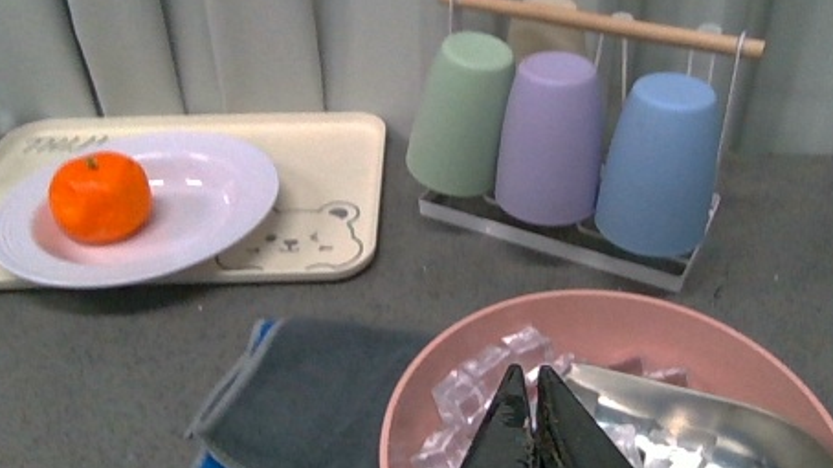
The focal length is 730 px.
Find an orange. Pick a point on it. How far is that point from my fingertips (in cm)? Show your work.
Where the fingertips would meet: pixel (508, 384), depth ~ 10.0 cm
Orange: pixel (101, 193), depth ~ 56.3 cm
Ahead = object depth - fingertip depth = 56.3 - 10.0 = 46.3 cm
Right of the fingertips ~ -27.8 cm
Down from the fingertips ~ -4.3 cm
Total distance = sqrt(ahead**2 + right**2 + down**2) = sqrt(46.3**2 + (-27.8)**2 + (-4.3)**2) = 54.2 cm
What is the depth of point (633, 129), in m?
0.47
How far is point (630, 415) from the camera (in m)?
0.34
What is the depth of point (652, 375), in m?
0.38
